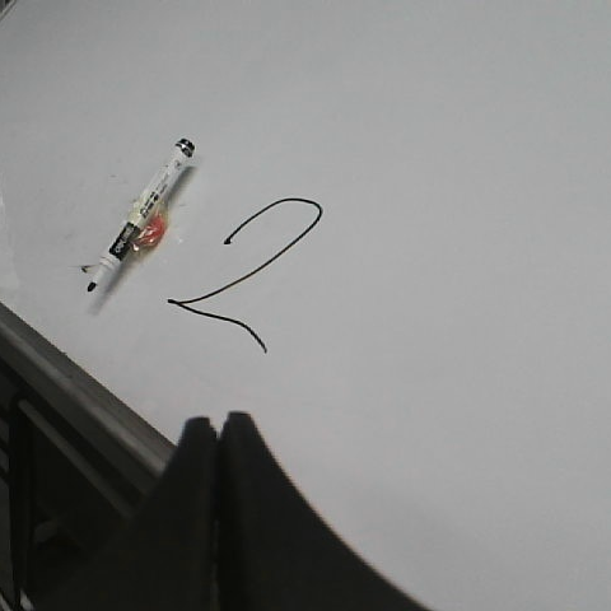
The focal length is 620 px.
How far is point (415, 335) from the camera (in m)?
0.328
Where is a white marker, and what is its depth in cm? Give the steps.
Location: (167, 175)
Endpoints: (90, 290), (188, 141)
Span in the image = √((188 − 90)² + (290 − 141)²) = 178 px
Physical span ≈ 13.6 cm
Distance from the camera = focal length × physical span / span in the image = 620 × 13.6 / 178 = 47.4 cm
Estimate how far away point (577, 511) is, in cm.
25.4
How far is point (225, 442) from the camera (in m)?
0.101
